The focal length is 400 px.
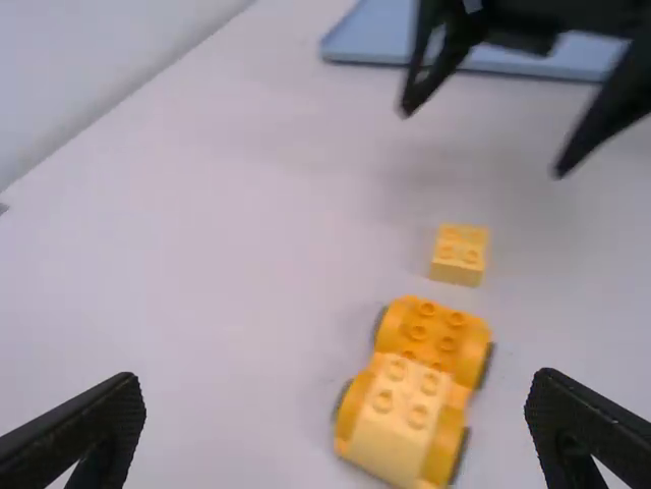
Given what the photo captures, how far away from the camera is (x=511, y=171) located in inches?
12.90

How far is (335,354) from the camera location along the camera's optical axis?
23.8 cm

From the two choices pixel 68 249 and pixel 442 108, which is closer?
pixel 68 249

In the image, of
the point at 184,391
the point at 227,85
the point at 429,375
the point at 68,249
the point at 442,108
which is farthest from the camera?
the point at 227,85

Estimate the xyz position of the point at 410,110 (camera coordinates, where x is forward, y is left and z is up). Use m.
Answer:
(0.249, -0.048, 0.086)

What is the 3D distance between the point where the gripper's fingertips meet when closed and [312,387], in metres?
0.139

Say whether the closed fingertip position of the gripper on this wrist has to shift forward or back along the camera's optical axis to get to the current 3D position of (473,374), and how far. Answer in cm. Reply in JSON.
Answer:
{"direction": "forward", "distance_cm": 10.0}

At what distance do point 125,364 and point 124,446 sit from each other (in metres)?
0.184

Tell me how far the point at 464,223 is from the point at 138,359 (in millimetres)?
242

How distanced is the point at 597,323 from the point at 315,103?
1.103 feet

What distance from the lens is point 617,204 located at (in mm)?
292

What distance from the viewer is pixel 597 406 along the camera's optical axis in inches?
2.83

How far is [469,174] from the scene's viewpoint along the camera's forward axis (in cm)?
33.1

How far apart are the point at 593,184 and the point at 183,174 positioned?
353mm

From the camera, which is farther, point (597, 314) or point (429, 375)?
point (597, 314)

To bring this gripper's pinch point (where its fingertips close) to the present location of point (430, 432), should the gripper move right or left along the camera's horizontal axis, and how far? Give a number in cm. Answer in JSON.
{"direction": "right", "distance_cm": 4.1}

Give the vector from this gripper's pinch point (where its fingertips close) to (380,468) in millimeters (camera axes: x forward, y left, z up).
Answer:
(80, -20, -63)

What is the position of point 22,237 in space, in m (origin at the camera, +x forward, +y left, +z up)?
(0.339, 0.269, 0.009)

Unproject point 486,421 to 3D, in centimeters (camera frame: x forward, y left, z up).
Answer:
(20.4, -7.9, -9.0)

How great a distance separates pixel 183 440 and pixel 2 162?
372mm

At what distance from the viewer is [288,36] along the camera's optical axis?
571mm

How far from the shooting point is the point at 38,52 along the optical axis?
0.410 m

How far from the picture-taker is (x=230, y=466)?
203mm

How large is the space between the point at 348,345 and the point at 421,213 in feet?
0.404

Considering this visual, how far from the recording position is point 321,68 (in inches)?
19.23

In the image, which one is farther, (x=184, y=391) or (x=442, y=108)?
(x=442, y=108)

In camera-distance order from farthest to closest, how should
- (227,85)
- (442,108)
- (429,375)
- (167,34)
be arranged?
1. (167,34)
2. (227,85)
3. (442,108)
4. (429,375)
